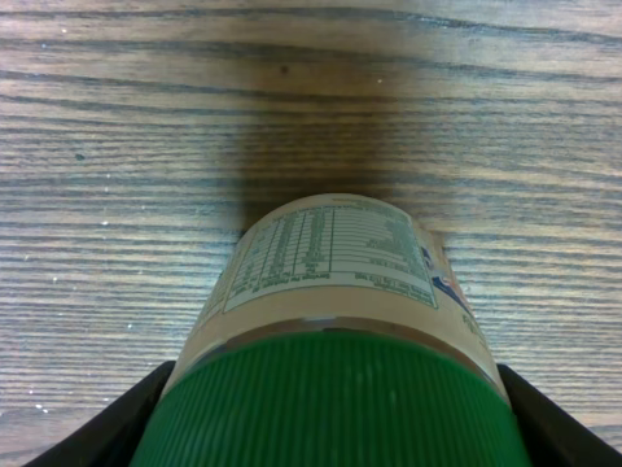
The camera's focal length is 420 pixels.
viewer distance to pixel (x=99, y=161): 120 mm
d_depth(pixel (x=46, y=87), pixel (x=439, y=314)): 42 mm
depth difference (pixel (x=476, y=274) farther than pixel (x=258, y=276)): 45 mm
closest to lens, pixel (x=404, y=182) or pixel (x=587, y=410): pixel (x=404, y=182)
